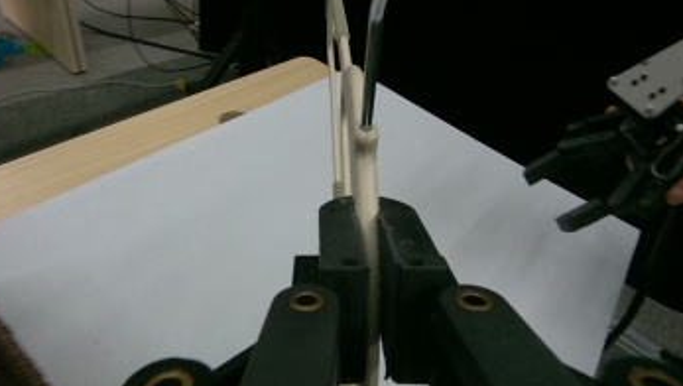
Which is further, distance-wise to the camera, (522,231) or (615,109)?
(522,231)

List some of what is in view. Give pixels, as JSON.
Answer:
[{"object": "hanger", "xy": [363, 160]}]

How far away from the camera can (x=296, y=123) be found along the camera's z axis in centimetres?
59.5

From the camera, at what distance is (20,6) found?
1.713 meters

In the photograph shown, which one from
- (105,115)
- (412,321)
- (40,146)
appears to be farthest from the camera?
(105,115)

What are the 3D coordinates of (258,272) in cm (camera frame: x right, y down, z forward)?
(-8.0, 7.7, 40.6)

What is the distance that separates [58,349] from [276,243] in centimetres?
20.5

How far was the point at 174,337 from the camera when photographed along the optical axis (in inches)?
13.52

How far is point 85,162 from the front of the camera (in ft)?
1.601

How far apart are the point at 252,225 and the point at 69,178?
216mm

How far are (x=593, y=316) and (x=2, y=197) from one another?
63.6cm

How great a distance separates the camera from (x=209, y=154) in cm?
51.1

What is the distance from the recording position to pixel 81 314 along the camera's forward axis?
1.118ft

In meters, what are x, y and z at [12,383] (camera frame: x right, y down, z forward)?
(-0.230, 0.133, 0.287)

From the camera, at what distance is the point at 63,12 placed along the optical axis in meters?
1.524

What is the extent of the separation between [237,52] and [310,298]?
1.692 metres

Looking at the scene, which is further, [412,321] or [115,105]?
[115,105]

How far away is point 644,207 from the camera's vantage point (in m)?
0.364
